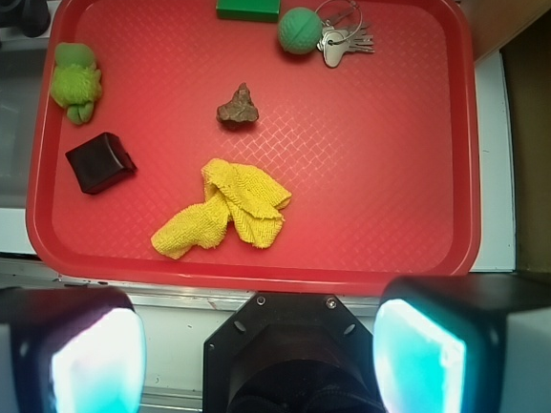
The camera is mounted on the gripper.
Input: From this photo, how wide is the green ball at (300, 30)?
Output: 1.6 inches
Input: How far is the green ball at (300, 30) from where the picture was taken?
Output: 11.0 inches
Input: What's the 3D distance the plush toy at (74, 82) to the green block at (248, 3)?
Output: 7.1 inches
